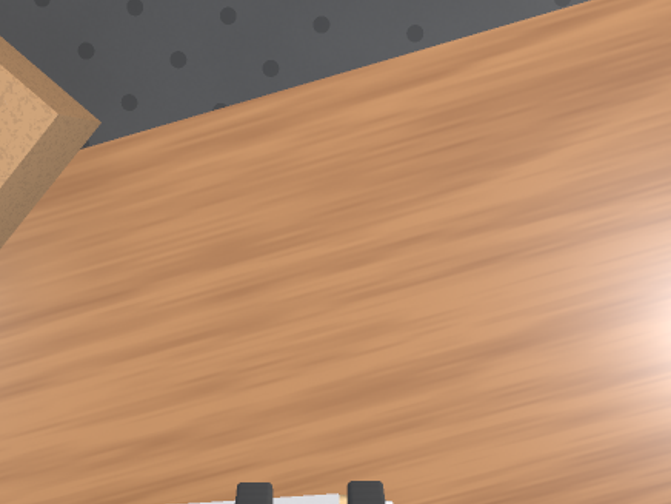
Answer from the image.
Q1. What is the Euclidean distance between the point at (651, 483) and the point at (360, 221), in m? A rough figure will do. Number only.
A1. 0.11

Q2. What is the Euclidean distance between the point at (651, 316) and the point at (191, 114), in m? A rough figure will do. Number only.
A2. 0.13

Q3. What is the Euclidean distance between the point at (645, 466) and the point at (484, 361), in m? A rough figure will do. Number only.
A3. 0.05

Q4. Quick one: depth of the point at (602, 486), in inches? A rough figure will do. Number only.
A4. 8

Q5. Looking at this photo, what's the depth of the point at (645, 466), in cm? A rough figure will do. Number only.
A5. 21

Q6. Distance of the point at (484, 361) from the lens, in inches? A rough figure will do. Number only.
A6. 8

